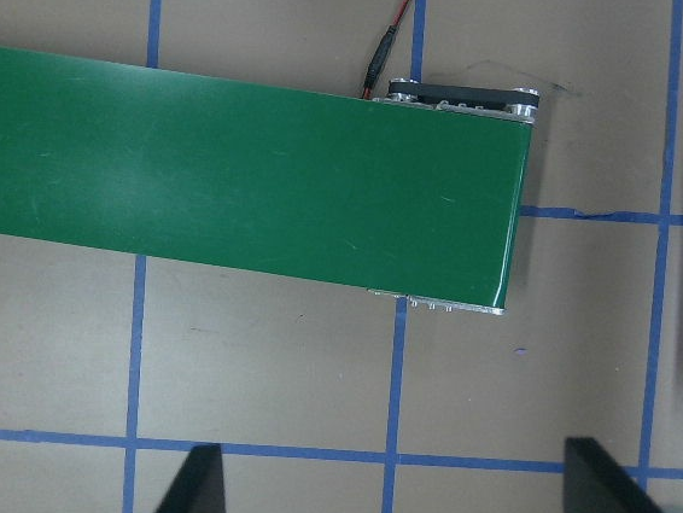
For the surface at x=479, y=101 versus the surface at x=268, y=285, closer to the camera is the surface at x=479, y=101.
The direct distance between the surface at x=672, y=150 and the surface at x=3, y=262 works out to 63.4 cm.
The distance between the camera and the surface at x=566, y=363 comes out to 52.5 cm.
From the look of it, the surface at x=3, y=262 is 52.6 cm from the camera.
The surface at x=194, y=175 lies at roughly 45.3 cm from the camera.
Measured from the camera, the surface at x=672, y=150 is 51.1 cm away.
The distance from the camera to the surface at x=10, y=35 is 51.4 cm.
